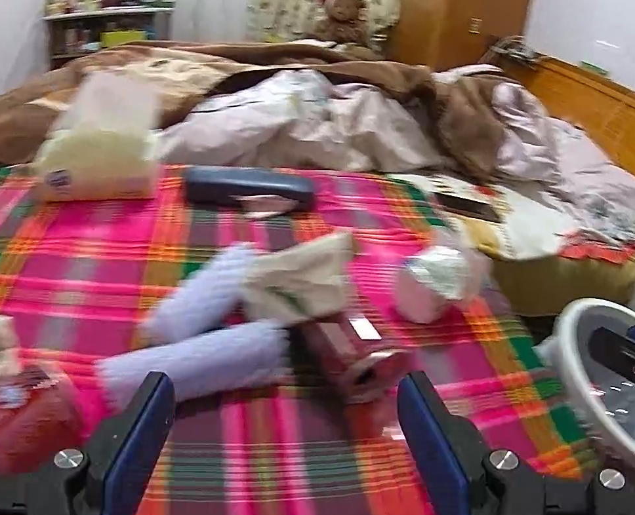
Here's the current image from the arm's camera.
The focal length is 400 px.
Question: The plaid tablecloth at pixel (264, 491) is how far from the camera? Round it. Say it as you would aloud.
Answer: eighteen centimetres

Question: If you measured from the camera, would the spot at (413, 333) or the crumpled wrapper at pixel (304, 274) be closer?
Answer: the crumpled wrapper at pixel (304, 274)

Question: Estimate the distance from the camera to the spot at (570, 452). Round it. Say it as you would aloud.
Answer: twenty-two centimetres

